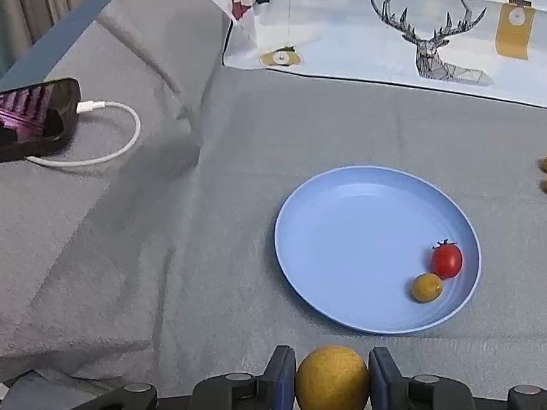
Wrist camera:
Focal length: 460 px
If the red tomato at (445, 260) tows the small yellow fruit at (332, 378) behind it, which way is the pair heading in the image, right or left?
right
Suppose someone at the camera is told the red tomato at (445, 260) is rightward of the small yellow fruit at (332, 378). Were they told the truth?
yes
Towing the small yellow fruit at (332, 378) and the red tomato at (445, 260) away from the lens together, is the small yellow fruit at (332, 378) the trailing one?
yes
